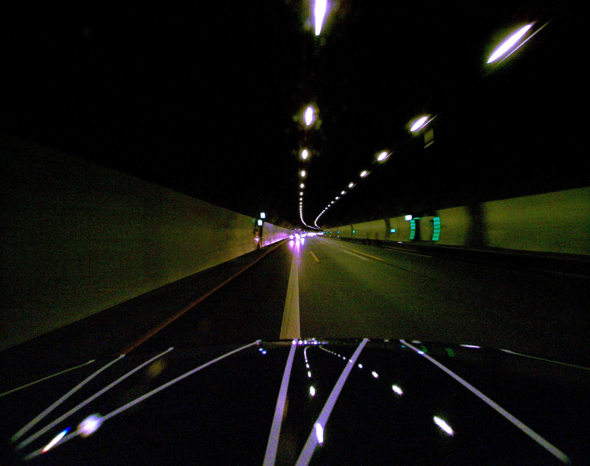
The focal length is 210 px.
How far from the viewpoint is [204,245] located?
9.47 meters

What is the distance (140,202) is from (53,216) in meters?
1.99

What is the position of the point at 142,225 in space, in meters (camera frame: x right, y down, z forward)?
(-4.24, -0.27, 5.72)

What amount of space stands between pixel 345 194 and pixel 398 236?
38.7ft

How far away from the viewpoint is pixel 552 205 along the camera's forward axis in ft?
33.5

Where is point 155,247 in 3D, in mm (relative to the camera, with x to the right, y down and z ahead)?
(-4229, 357, 6226)

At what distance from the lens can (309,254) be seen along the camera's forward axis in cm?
1499

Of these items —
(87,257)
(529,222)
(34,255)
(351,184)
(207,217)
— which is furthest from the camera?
(351,184)

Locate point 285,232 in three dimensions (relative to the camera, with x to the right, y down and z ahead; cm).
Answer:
(-316, -71, 6098)

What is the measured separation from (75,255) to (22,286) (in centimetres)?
89

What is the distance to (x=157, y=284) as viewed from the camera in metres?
6.00

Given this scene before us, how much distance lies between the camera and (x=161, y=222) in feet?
21.3

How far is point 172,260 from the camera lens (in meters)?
6.99

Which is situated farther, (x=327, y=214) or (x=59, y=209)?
(x=327, y=214)

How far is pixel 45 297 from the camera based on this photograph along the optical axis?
342 cm

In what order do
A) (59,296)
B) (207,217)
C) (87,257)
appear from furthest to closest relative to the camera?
1. (207,217)
2. (87,257)
3. (59,296)

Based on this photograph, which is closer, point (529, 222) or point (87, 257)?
point (87, 257)

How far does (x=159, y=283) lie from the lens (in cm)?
612

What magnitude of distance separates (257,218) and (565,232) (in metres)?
19.7

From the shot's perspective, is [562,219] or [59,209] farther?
[562,219]

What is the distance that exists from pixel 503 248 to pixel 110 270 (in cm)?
1770

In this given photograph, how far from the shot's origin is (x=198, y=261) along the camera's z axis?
8.61 m

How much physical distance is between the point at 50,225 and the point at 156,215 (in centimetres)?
266
